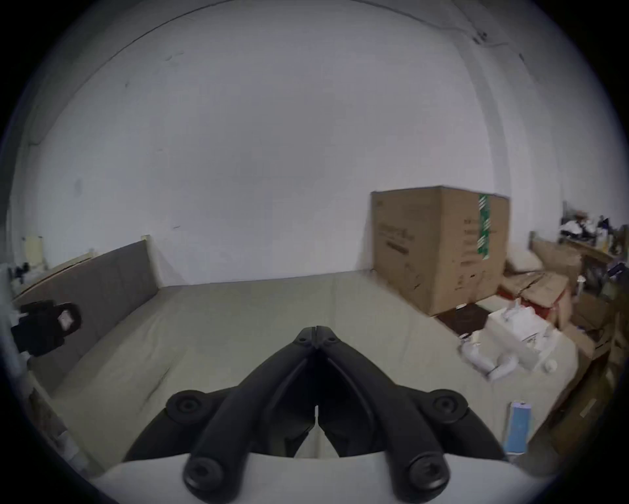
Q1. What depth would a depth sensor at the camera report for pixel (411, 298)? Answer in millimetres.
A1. 737

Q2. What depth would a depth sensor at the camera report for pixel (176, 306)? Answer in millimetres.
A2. 785

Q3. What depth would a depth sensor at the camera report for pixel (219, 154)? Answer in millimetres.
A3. 916

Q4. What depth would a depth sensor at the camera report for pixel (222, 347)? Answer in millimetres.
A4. 526

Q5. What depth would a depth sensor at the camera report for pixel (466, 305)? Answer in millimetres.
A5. 626

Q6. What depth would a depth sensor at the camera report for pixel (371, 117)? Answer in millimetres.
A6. 961

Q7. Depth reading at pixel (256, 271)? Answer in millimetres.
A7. 1118

